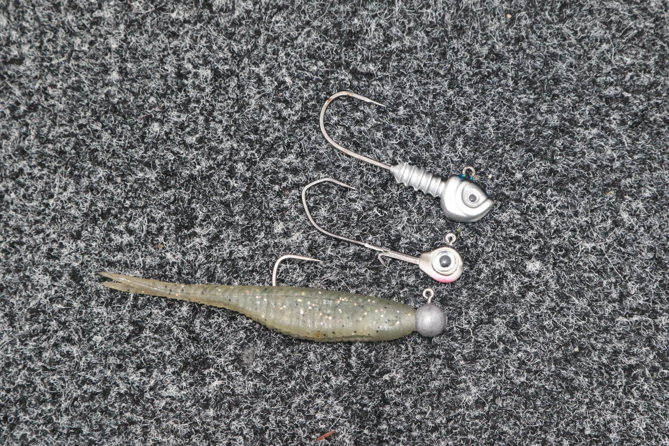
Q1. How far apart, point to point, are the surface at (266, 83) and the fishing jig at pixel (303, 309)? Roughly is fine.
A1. 7 cm.

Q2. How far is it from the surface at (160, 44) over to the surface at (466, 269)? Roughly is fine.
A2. 12 cm.

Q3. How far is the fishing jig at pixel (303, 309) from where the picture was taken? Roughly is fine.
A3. 17 cm.

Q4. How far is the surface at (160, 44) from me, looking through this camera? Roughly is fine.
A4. 19 cm.

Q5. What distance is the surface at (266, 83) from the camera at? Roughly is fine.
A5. 19 cm.

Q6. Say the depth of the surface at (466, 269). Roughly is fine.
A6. 18 cm.

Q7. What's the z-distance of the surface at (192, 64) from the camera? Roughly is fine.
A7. 19 cm.

